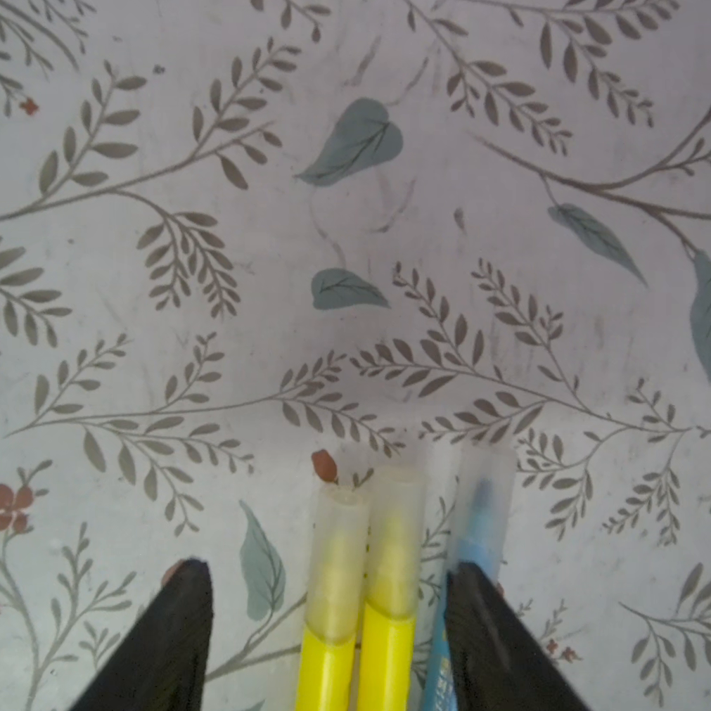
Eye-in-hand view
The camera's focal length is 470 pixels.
left shift needed to align gripper with the blue pen seen at (437, 705)?
No.

For this frame, decide whether the end effector is aligned with the whitish translucent pen cap seen at (338, 552) to within 1 centimeter.
No.

quick one: wrist camera frame, up or down for the fingers to point at the blue pen seen at (437, 705)
down

